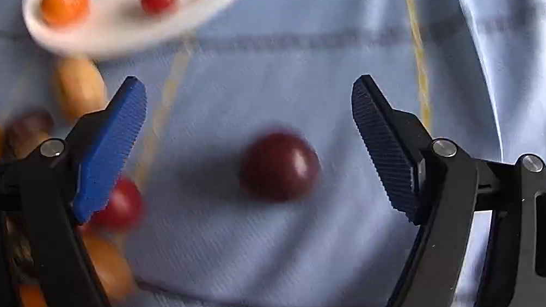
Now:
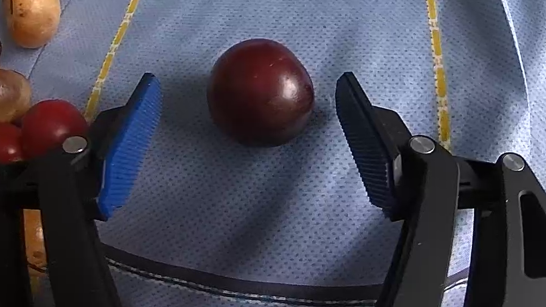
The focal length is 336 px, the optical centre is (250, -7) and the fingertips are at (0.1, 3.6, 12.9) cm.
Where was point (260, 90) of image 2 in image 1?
[278, 161]
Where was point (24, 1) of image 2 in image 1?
[74, 88]
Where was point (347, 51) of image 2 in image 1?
[348, 129]
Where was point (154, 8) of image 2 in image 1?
[188, 95]
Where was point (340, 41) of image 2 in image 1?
[343, 120]
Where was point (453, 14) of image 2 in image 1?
[441, 86]
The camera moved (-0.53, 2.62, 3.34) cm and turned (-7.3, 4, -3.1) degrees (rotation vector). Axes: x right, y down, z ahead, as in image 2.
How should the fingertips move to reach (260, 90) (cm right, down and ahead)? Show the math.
Match in image 1: (278, 161)
Lens distortion: too large to triangulate
Estimated depth ≈ 10.6 cm
Right of the camera = (x − centre x) × depth ÷ focal length = (260 − 250) × 10.6 ÷ 336 = 0.3 cm
Down from the camera = (y − centre y) × depth ÷ focal length = (90 − (-7)) × 10.6 ÷ 336 = 3.1 cm
From the fingertips = (right, down, depth) − fingertips = (0.3, 3.1, 10.6) − (0.1, 3.6, 12.9) = (0.2, -0.5, -2.3) cm
Between the fingers? maybe
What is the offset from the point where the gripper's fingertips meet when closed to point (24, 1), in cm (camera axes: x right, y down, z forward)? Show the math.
Match in image 1: (74, 88)
Lens distortion: too large to triangulate
Estimated depth ≈ 14.6 cm
Right of the camera ≈ -11.8 cm
Down from the camera ≈ 0.4 cm
From the fingertips = (right, down, depth) − fingertips = (-11.8, 0.4, 14.6) − (0.1, 3.6, 12.9) = (-11.9, -3.2, 1.7) cm
Between the fingers? no
